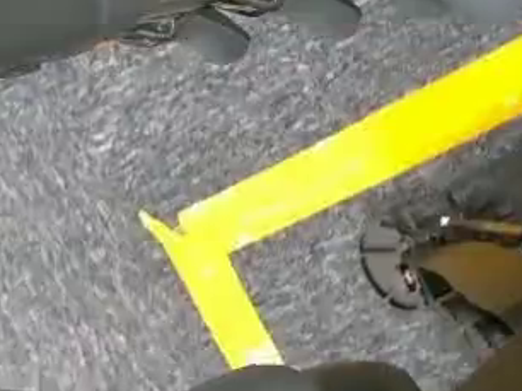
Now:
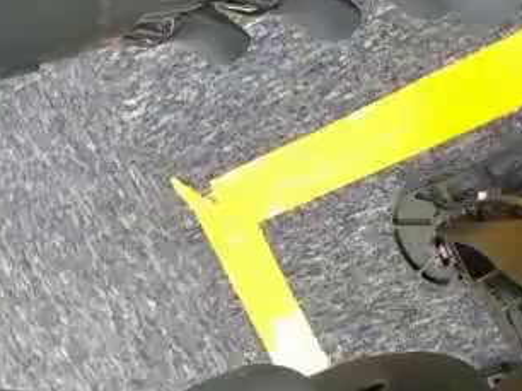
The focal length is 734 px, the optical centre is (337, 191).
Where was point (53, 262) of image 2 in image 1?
[22, 298]
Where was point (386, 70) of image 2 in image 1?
[349, 101]
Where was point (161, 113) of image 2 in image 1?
[128, 147]
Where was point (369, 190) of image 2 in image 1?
[335, 219]
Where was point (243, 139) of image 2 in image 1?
[210, 171]
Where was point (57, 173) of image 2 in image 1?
[24, 209]
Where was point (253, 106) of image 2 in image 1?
[219, 138]
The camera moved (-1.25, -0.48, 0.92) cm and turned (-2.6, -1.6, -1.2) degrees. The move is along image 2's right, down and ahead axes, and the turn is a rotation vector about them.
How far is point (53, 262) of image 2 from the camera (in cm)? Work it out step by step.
Same point in image 1: (22, 298)
Lens distortion: small
With the camera's turn undone = (22, 298) rotated by (2.6, 1.6, 1.2) degrees = (46, 257)
Parallax in x = 46 - 53 = -7 px, too small to triangulate
Depth: about 84.2 cm
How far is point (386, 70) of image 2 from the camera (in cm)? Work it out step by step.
Same point in image 1: (349, 101)
Lens distortion: small
With the camera's turn undone = (349, 101) rotated by (2.6, 1.6, 1.2) degrees = (372, 67)
Parallax in x = 372 - 386 = -14 px
Pixels from centre = 372 - 337 = 35 px
Depth = (focal length * move right - pixels from centre * move ahead) / parallax = (734 * (-1.25) - 35 * 0.92) / (-14) = (-917.5 - 32.2) / (-14) = -949.7 / (-14) = 67.8 cm
